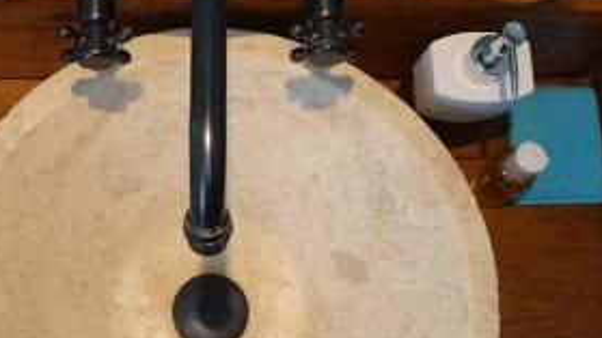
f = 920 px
### how far away is the white soap dispenser from the camera in this shot
[centimeters]
67.9 cm.

### How far is the surface at column 244, row 194 from me, looking through this camera, in centimeters?
67.4 cm.

### Give me the depth of the surface at column 352, row 246. [centimeters]
65.7 cm.

### Estimate depth: the surface at column 126, row 317. [centimeters]
65.7 cm.

